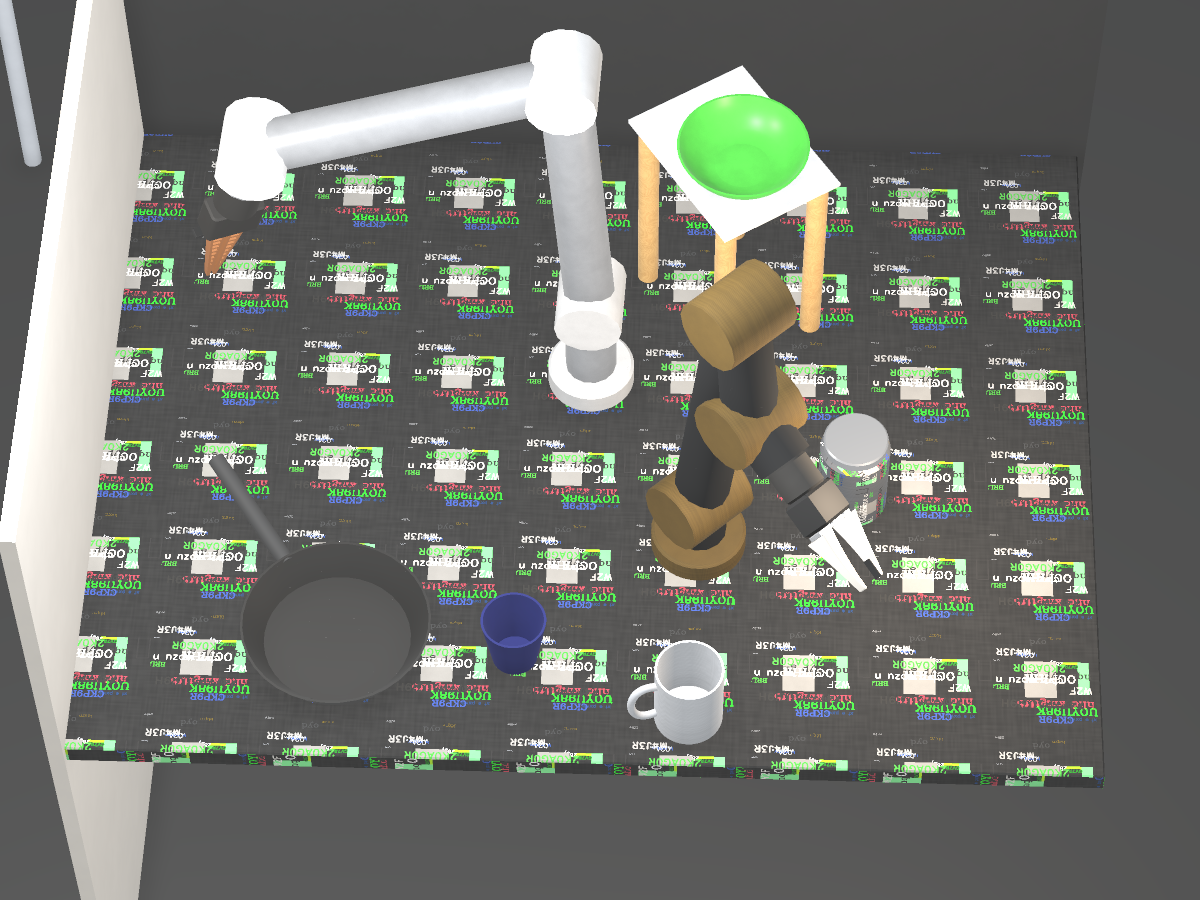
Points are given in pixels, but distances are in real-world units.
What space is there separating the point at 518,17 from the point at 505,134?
0.804ft

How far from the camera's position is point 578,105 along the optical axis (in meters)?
4.720

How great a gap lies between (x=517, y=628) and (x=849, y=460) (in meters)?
0.469

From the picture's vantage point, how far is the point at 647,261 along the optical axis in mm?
5302

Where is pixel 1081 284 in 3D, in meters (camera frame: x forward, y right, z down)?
(5.336, 0.647, -0.223)

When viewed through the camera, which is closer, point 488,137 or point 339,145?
point 339,145

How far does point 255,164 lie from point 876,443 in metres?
0.866

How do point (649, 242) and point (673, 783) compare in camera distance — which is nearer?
point (649, 242)

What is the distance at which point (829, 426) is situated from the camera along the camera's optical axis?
5.033 metres

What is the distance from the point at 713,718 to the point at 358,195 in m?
0.982

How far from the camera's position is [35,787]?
18.818 ft

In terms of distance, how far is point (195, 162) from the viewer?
546.4cm

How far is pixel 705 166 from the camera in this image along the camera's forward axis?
16.549ft

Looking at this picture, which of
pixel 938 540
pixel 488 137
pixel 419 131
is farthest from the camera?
pixel 488 137

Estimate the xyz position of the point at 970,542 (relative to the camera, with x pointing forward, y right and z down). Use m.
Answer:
(5.098, 0.476, 0.119)

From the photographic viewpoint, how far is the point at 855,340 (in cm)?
528.4

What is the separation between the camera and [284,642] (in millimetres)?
5011
